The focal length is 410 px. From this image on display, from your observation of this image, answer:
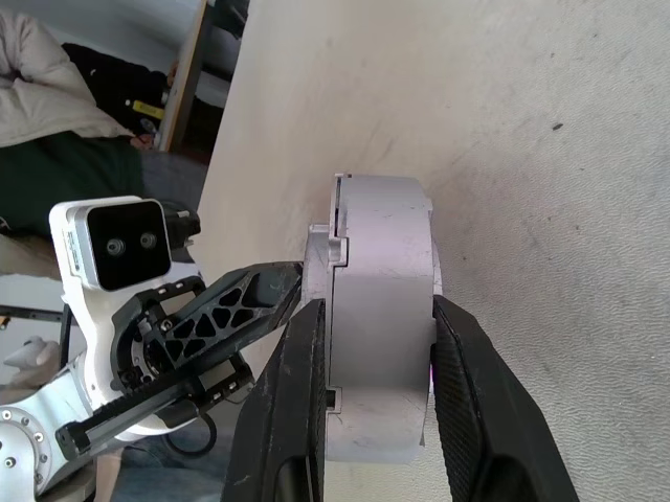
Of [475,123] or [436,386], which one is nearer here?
[436,386]

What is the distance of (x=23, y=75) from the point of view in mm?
1002

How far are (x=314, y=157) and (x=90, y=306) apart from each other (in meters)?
0.173

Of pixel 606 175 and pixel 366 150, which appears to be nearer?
pixel 606 175

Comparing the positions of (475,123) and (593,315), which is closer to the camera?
(593,315)

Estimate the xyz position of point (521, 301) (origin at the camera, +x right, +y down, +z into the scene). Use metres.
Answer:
(0.063, 0.018, 0.134)

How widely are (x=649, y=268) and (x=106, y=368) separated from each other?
196mm

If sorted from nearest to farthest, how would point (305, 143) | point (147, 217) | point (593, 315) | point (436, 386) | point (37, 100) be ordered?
point (436, 386) → point (593, 315) → point (147, 217) → point (305, 143) → point (37, 100)

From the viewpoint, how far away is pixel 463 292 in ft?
0.508

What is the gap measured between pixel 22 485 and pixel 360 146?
10.24 inches

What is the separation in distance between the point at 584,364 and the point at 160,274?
0.572 ft

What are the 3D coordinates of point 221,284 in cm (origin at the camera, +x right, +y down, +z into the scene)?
(-4.1, 1.4, 15.6)

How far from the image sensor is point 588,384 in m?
0.113

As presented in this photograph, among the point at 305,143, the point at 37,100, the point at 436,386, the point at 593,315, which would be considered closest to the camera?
the point at 436,386

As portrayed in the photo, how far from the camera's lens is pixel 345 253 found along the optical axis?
3.70 inches

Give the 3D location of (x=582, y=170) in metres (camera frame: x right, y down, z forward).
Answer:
(0.077, -0.023, 0.124)

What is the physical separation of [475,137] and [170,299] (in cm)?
14.3

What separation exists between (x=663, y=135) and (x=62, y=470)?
0.300 metres

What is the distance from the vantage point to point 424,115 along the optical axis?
0.193 m

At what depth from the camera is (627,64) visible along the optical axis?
117mm

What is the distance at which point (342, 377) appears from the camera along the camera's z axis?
91mm

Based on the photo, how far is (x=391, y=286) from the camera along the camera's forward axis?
0.091m

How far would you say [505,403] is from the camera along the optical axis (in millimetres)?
67
